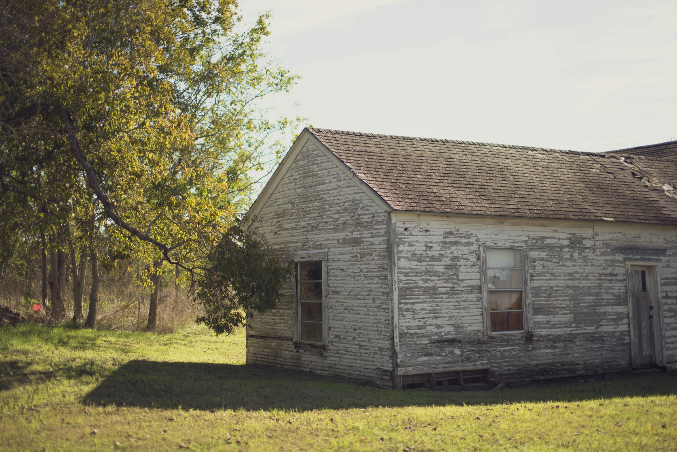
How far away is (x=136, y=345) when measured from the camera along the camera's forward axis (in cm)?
1577

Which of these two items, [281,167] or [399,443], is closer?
[399,443]

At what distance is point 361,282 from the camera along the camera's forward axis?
40.8 ft

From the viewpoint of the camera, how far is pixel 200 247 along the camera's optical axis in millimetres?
13359

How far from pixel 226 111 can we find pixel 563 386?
1692cm

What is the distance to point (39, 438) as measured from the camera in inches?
283

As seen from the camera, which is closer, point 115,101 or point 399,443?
point 399,443

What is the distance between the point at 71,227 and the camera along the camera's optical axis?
1491 cm

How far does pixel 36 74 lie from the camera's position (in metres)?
11.5

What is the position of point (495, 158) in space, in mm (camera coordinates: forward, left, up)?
(15812, -4438, 1915)

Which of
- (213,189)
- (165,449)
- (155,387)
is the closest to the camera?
(165,449)

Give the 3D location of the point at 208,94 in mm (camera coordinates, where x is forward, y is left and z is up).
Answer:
(22109, 5145, 5185)

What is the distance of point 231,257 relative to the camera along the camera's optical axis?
1258 cm

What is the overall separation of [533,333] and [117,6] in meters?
12.9

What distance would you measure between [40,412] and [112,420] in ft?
3.88

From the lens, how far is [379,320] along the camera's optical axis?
39.1 ft

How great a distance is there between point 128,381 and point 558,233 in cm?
1022

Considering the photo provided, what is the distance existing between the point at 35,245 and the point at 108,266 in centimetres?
265

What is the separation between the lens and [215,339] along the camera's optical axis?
21.7m

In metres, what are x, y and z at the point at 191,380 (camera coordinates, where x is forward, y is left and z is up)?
(11.14, 2.93, -3.08)

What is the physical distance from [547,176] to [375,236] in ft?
20.3

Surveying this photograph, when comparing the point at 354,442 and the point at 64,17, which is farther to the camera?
the point at 64,17

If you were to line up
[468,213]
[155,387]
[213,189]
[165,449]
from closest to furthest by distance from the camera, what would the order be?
[165,449], [155,387], [468,213], [213,189]
